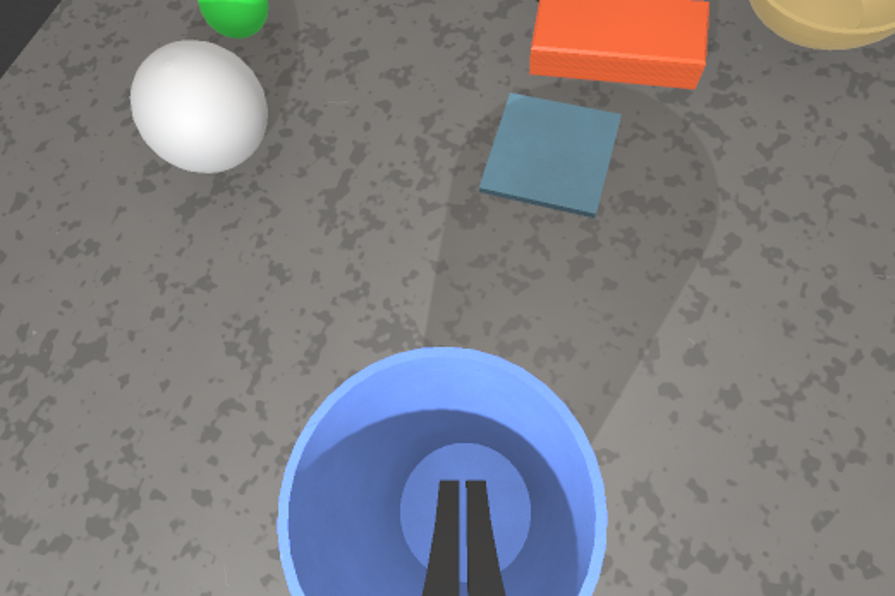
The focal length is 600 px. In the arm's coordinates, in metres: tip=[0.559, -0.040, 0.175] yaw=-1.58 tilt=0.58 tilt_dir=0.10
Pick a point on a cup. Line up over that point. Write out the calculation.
Cup: pixel (397, 464)
Where the gripper would land: (491, 507)
Offset right in the image ≈ -0.039 m
Offset up in the image ≈ 0.017 m
Image right, in the arm's axes = (cos(yaw), sin(yaw)) = (cos(-1.58), sin(-1.58)) = (-0.009, -1.000)
Image up, in the arm's axes = (-sin(yaw), cos(yaw)) = (1.000, -0.009)
Move = offset right · image right + offset up · image up = -0.039 · (-0.009, -1.000) + 0.017 · (1.000, -0.009) = (0.017, 0.039) m
New position = tip + move = (0.559, -0.040) + (0.017, 0.039) = (0.576, -0.001) m
Length of the move = √(0.017² + 0.039²) = 0.043 m
Already lined up (within 0.02 m)? 0.043 ≥ 0.02, so no
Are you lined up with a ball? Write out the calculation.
Ball: pixel (198, 107)
Where the gripper would land: (491, 507)
Offset right in the image ≈ -0.134 m
Offset up in the image ≈ 0.181 m
Image right, in the arm's axes = (cos(yaw), sin(yaw)) = (cos(-1.58), sin(-1.58)) = (-0.009, -1.000)
Image up, in the arm's axes = (-sin(yaw), cos(yaw)) = (1.000, -0.009)
Move = offset right · image right + offset up · image up = -0.134 · (-0.009, -1.000) + 0.181 · (1.000, -0.009) = (0.182, 0.132) m
New position = tip + move = (0.559, -0.040) + (0.182, 0.132) = (0.741, 0.092) m
Length of the move = √(0.182² + 0.132²) = 0.225 m
Lined up (within 0.02 m)? 0.225 ≥ 0.02, so no
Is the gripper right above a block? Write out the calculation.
Block: pixel (621, 38)
Where the gripper would land: (491, 507)
Offset right in the image ≈ 0.076 m
Offset up in the image ≈ 0.237 m
Image right, in the arm's axes = (cos(yaw), sin(yaw)) = (cos(-1.58), sin(-1.58)) = (-0.009, -1.000)
Image up, in the arm's axes = (-sin(yaw), cos(yaw)) = (1.000, -0.009)
Move = offset right · image right + offset up · image up = 0.076 · (-0.009, -1.000) + 0.237 · (1.000, -0.009) = (0.236, -0.078) m
New position = tip + move = (0.559, -0.040) + (0.236, -0.078) = (0.795, -0.118) m
Length of the move = √(0.236² + (-0.078)²) = 0.249 m
Lined up (within 0.02 m)? 0.249 ≥ 0.02, so no
